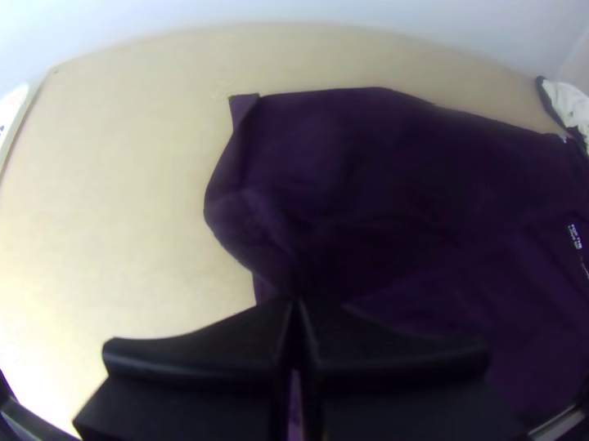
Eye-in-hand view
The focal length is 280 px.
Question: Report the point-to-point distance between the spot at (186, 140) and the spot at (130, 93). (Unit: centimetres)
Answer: Roughly 11.1 centimeters.

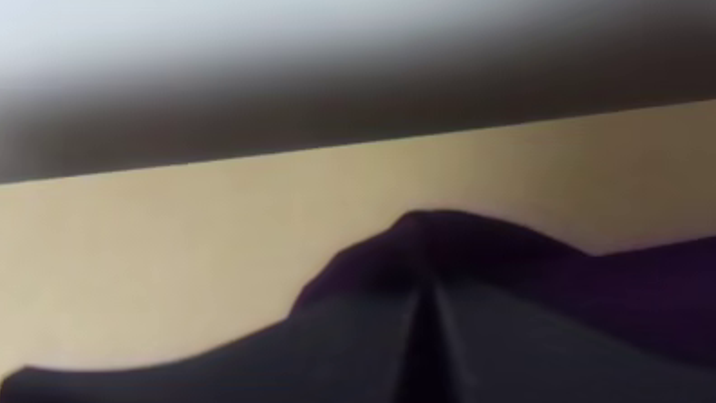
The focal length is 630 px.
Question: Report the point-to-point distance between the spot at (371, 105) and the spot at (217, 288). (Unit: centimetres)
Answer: Roughly 21.3 centimeters.

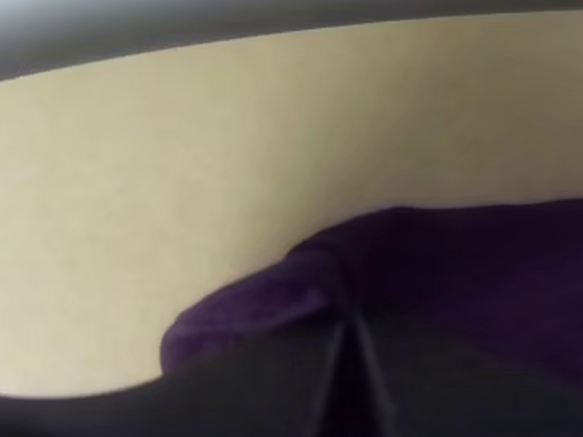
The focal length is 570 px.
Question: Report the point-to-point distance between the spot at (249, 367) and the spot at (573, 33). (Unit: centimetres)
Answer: Roughly 23.7 centimeters.

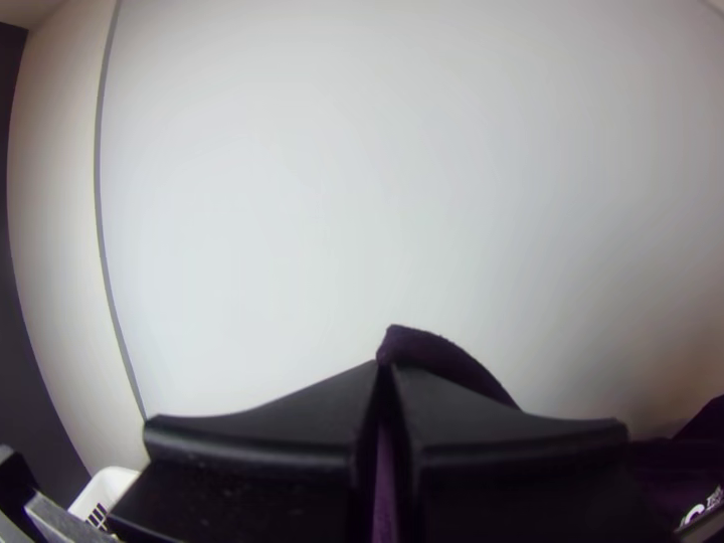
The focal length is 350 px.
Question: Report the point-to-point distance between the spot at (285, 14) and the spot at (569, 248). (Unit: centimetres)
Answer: Roughly 57.2 centimeters.

